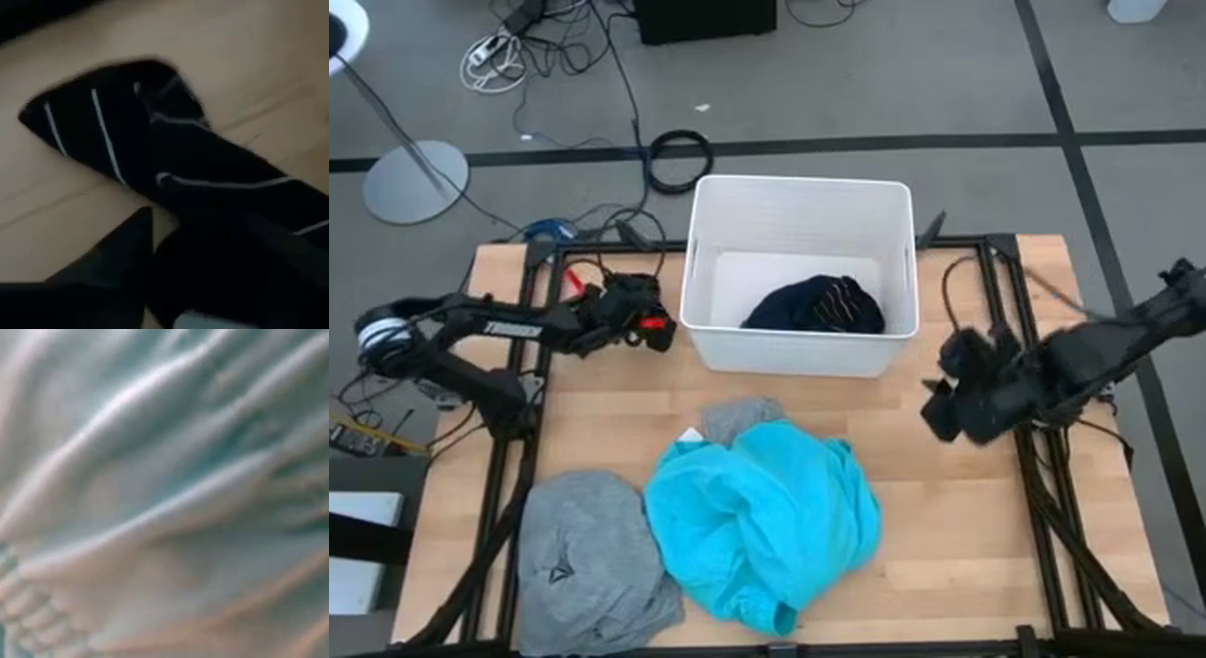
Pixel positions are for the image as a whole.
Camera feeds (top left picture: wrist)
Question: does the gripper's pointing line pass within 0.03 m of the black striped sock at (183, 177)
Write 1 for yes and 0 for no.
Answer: 1

